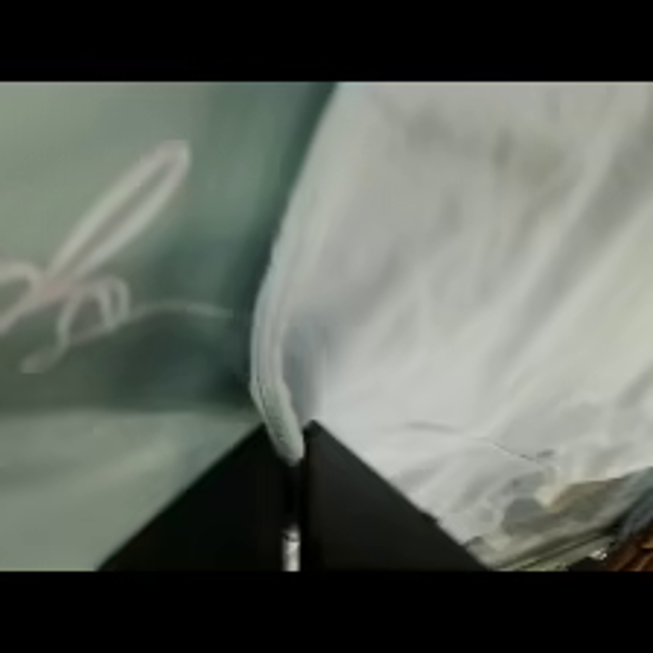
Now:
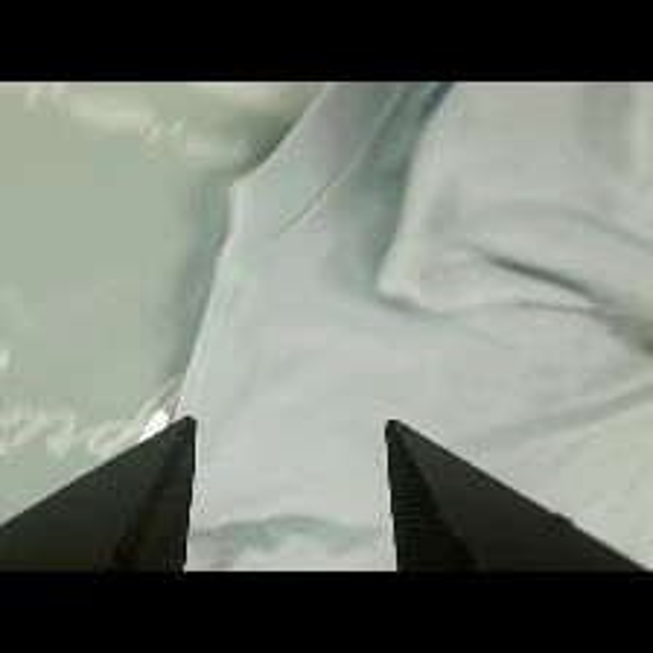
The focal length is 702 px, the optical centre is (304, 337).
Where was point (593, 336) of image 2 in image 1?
out of view
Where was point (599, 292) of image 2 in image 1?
out of view
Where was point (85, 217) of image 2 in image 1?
out of view
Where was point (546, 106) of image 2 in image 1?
out of view
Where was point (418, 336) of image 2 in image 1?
[584, 128]
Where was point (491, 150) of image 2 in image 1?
out of view
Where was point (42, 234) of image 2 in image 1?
out of view
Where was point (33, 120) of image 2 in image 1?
out of view
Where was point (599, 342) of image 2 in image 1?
out of view
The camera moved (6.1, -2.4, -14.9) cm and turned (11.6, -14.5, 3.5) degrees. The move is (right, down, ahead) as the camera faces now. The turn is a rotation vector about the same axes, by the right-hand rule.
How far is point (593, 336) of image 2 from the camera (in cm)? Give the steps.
Same point in image 1: out of view, so can't triangulate
Depth ≈ 35.9 cm
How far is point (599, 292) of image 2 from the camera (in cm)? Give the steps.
Same point in image 1: out of view, so can't triangulate
Depth ≈ 34.3 cm
